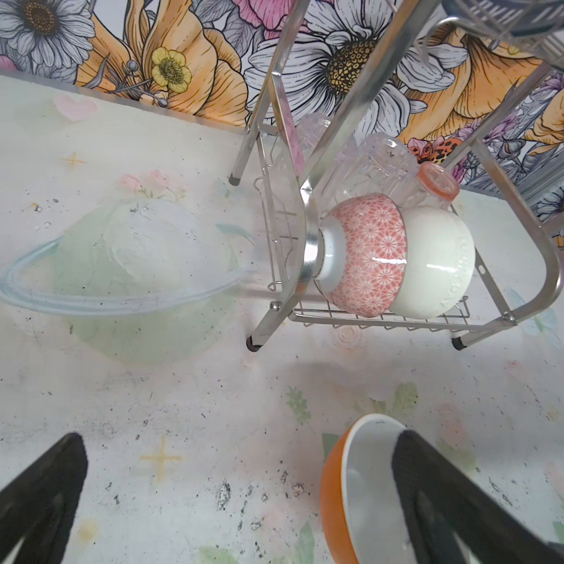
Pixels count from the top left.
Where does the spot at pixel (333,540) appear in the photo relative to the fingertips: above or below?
The spot at pixel (333,540) appears below the fingertips in the photo.

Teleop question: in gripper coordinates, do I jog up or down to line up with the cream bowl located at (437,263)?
To aim directly at the cream bowl located at (437,263), the end effector must shift, in its own frame, down.

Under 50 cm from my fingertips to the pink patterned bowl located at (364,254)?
Yes

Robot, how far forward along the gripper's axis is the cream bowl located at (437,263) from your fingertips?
The cream bowl located at (437,263) lies ahead of the gripper tips, along the gripper axis, by 0.198 m.

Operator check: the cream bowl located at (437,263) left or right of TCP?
The cream bowl located at (437,263) lies to the gripper's right.

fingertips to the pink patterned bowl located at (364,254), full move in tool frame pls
Using the gripper's own axes, the move from the fingertips to the pink patterned bowl located at (364,254) is 0.108 m to the right, 0.021 m down and 0.185 m forward.

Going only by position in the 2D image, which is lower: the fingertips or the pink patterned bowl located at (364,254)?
The fingertips are lower in the 2D image.

